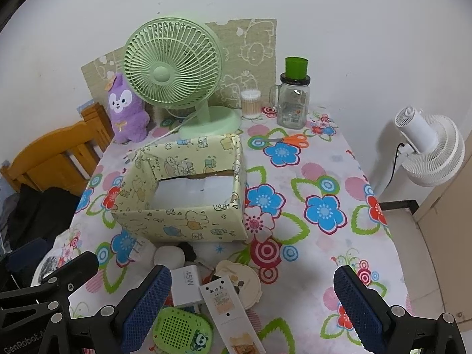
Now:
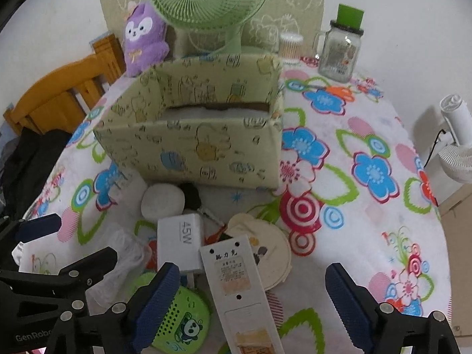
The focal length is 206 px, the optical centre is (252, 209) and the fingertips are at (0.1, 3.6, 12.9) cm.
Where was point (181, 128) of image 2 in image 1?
[176, 214]
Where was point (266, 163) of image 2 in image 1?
[233, 227]
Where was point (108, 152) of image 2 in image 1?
[123, 226]
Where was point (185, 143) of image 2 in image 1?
[179, 222]
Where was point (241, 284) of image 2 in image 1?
[228, 306]
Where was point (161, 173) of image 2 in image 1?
[165, 238]
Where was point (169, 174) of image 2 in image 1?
[170, 238]
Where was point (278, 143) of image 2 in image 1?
[239, 214]
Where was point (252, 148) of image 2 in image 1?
[222, 220]
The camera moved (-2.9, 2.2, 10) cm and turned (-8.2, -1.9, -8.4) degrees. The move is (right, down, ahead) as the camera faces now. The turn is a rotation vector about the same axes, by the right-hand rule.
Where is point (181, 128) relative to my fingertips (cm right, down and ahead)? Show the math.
Same point in image 1: (176, 214)
Lens distortion: too large to triangulate
Depth ≈ 15.3 cm
Right of the camera ≈ -5.8 cm
Down from the camera ≈ -6.7 cm
From the fingertips = (right, down, depth) − fingertips = (-5.8, -6.7, 15.3) − (0.1, 3.6, 12.9) = (-5.9, -10.3, 2.4) cm
Between the fingers? no
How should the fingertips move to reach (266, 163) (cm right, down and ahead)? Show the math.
Same point in image 1: (233, 227)
Lens distortion: small
With the camera's turn undone = (233, 227) rotated by (8.2, 1.9, 8.4) degrees = (240, 195)
Parallax in y = 195 − 163 = 32 px
Pixels from centre = 195 − 209 = -14 px
Depth = (focal length × move down − pixels from centre × move ahead) ÷ parallax = (206 × 2.2 − (-14) × 10) ÷ 32 = (453.2 − (-140)) ÷ 32 = 593.2 ÷ 32 = 18.5 cm
Right of the camera = (x − centre x) × depth ÷ focal length = (266 − 252) × 18.5 ÷ 206 = 1.3 cm
Down from the camera = (y − centre y) × depth ÷ focal length = (163 − 209) × 18.5 ÷ 206 = -4.1 cm
From the fingertips = (right, down, depth) − fingertips = (1.3, -4.1, 18.5) − (0.1, 3.6, 12.9) = (1.2, -7.7, 5.6) cm
Between the fingers? no
